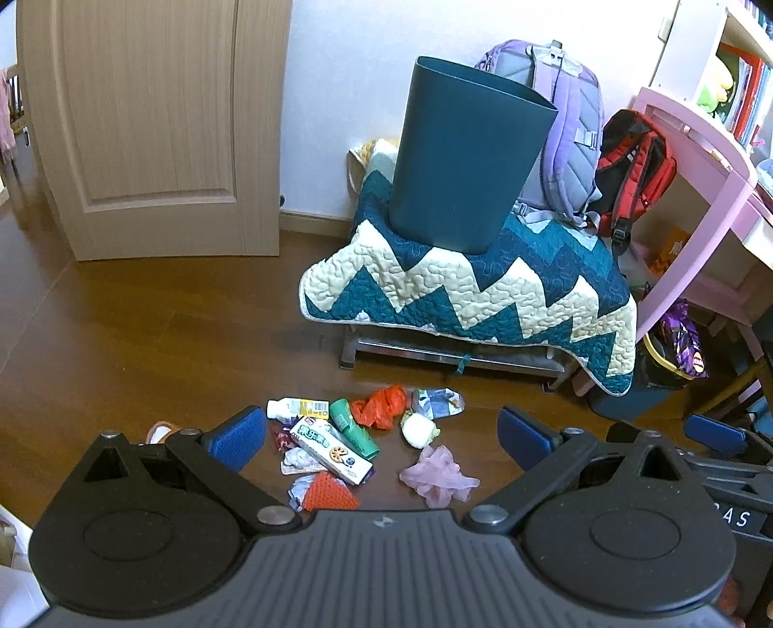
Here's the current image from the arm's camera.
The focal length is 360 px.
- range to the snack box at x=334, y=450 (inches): 26.4
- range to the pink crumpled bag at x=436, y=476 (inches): 26.0
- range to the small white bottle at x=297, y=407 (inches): 29.0
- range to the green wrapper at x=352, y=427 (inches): 28.4
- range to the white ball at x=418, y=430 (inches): 30.3
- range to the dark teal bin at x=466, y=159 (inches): 18.5
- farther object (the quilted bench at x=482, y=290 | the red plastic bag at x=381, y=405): red plastic bag
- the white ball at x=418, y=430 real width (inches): 3.4
